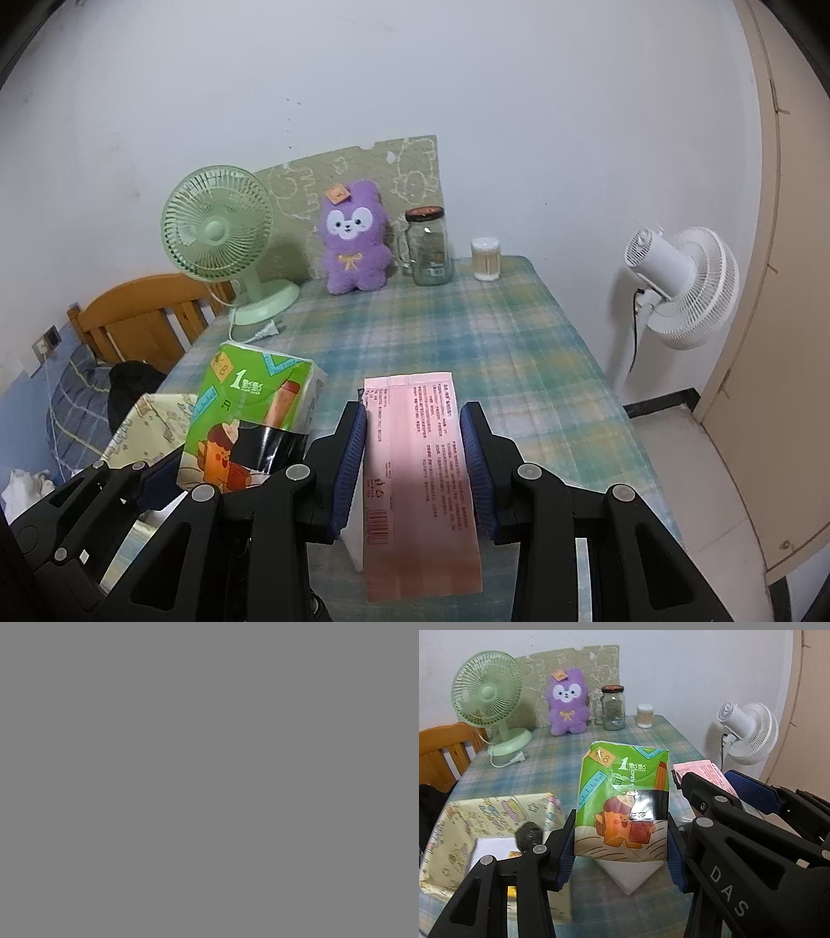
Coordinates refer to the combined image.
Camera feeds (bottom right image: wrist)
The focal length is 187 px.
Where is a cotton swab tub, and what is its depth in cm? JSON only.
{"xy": [644, 716], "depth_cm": 60.2}
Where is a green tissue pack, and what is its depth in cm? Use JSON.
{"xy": [625, 796], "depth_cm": 10.3}
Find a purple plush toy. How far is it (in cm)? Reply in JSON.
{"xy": [566, 702], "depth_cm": 54.8}
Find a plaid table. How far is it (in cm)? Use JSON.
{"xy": [544, 766], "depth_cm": 45.5}
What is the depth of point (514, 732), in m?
0.595
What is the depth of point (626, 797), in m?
0.103
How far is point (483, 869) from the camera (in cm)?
5.4
